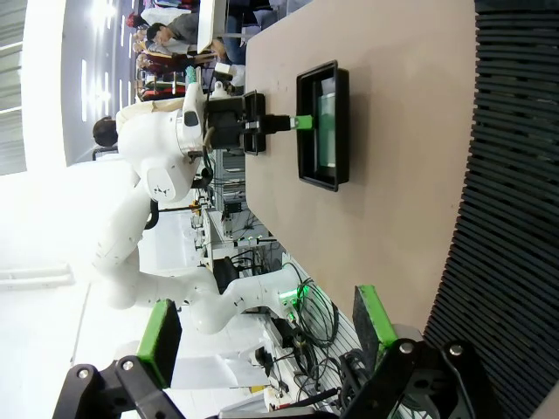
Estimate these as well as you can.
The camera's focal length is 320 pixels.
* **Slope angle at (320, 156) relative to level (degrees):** 4
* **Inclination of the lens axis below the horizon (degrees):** 21
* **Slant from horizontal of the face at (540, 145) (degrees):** 3
